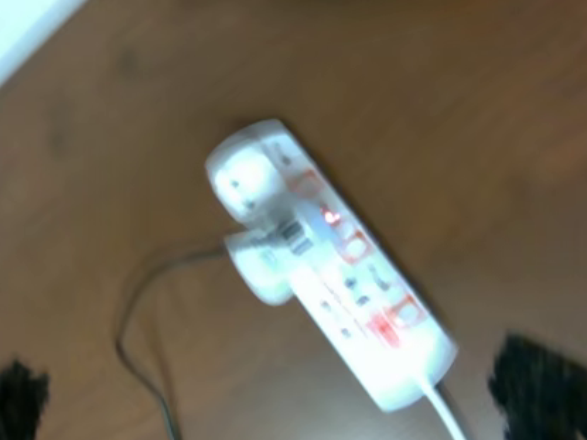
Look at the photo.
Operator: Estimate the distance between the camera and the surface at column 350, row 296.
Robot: 315 mm
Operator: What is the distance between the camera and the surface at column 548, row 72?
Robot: 319 mm
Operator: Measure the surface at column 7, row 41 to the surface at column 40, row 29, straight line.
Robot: 30 mm
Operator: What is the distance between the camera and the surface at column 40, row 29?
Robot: 387 mm
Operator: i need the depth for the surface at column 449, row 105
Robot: 330 mm
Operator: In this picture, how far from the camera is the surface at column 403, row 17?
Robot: 335 mm
